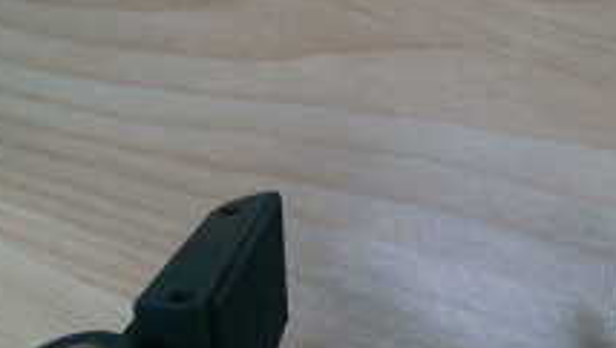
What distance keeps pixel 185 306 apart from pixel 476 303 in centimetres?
6.2

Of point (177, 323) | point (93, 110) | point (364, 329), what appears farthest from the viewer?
point (93, 110)

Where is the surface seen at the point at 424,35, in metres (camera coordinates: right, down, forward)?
(0.028, -0.033, 0.149)

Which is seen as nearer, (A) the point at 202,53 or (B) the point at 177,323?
(B) the point at 177,323

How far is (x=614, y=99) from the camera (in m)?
0.130

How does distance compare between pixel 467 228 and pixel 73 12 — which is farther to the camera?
pixel 73 12

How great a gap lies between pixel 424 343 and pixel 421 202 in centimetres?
2.9

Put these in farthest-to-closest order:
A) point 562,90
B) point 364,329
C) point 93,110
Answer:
point 93,110, point 562,90, point 364,329

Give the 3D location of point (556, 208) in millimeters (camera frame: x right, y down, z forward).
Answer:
(49, 7, 119)

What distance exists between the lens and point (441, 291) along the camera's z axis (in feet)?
0.374

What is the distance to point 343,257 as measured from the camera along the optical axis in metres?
0.122

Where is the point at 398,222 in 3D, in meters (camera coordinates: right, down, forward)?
(0.018, 0.010, 0.123)

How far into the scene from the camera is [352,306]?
0.116 m

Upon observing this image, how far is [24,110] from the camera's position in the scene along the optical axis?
0.517 ft

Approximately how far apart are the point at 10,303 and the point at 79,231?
0.018m

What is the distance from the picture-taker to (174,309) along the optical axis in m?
0.069

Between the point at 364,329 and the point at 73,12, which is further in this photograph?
the point at 73,12

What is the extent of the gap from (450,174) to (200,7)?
0.080 m

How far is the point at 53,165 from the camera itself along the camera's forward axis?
0.147 metres

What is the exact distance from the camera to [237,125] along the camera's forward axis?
144 mm

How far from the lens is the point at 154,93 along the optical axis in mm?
154

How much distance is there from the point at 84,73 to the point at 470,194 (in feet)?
0.318
